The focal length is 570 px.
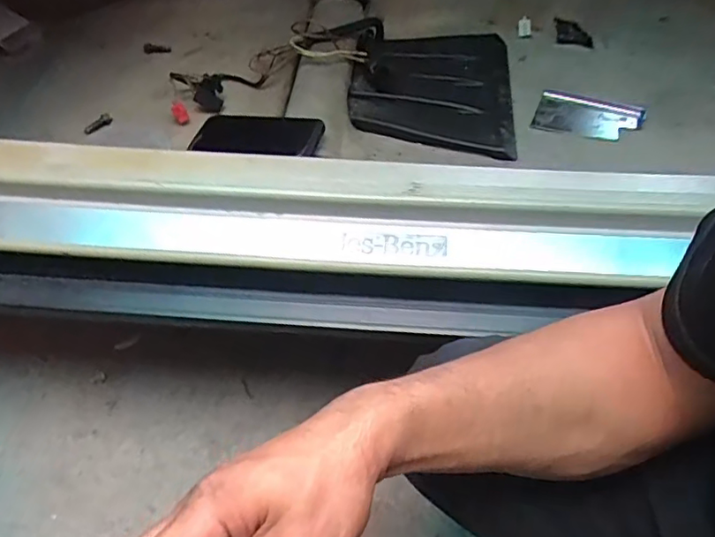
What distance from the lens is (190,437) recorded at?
745 millimetres

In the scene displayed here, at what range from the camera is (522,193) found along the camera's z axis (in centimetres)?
50.7

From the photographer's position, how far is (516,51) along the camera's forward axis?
0.986m

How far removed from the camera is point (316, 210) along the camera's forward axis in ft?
1.704

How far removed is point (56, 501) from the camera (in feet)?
2.287

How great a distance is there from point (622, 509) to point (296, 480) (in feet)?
0.868

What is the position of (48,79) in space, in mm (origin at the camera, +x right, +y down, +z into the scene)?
(-503, -308, 936)

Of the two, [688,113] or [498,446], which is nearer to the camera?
[498,446]

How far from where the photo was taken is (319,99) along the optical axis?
766 millimetres

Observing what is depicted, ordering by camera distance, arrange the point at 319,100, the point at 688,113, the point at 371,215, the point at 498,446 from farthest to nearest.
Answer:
the point at 688,113
the point at 319,100
the point at 371,215
the point at 498,446

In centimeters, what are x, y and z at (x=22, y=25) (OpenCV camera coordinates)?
(-58.8, -42.7, 100.9)

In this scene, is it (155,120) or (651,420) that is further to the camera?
(155,120)

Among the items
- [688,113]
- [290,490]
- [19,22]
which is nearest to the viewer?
[290,490]

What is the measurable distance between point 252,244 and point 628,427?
1.145 feet

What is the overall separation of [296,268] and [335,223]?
2.16 inches

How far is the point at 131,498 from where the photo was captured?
69.9 cm

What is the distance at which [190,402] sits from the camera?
0.782 meters

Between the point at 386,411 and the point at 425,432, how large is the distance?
2.7 cm

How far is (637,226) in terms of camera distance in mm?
504

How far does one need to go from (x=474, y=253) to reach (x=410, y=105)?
1.223ft

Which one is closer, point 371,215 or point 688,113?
point 371,215

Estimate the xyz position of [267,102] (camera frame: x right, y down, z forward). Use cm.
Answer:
(-12.5, -22.8, 79.4)

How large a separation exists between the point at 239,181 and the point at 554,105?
22.17 inches
